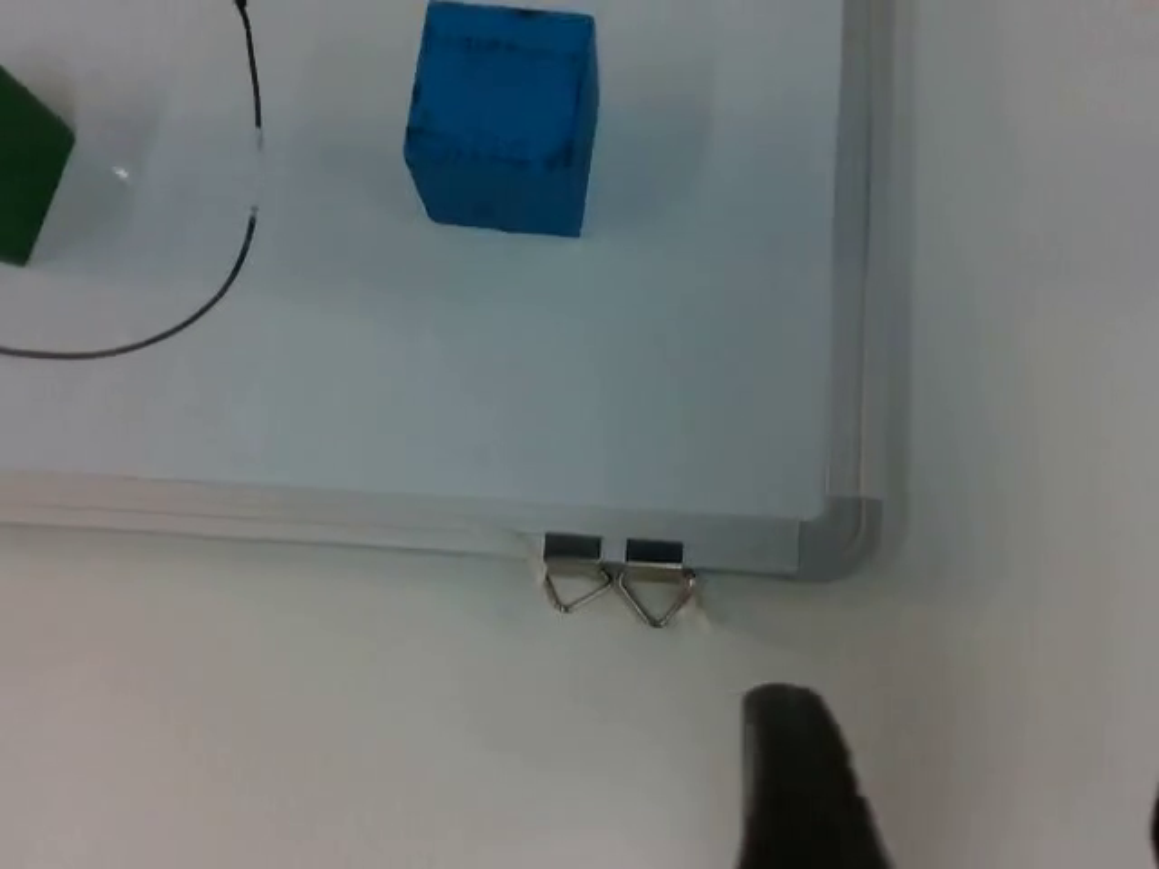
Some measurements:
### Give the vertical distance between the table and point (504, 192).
Its height is 3.4 cm.

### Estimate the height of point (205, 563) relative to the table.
It's 0.0 cm up.

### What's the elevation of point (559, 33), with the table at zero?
It's 5.5 cm up.

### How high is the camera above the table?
The camera is at 33.9 cm.

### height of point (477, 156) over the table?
Its height is 5.4 cm.

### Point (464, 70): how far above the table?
It's 5.5 cm up.

